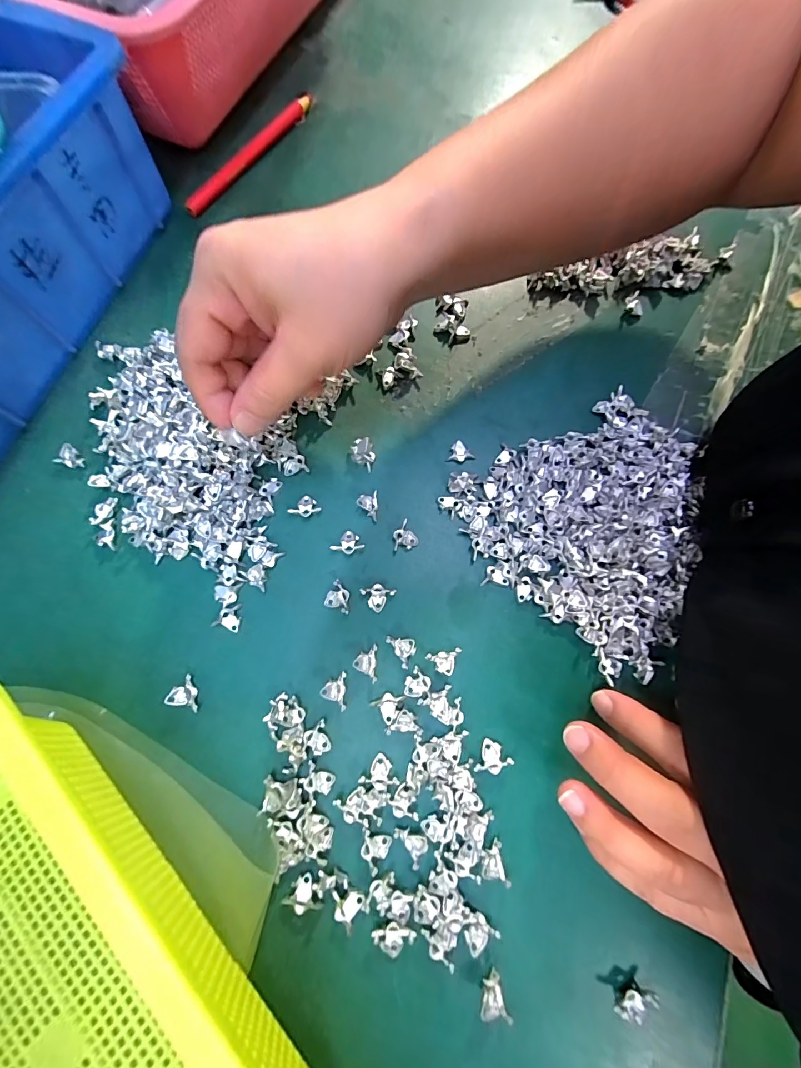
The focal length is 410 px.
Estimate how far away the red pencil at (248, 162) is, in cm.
30.3
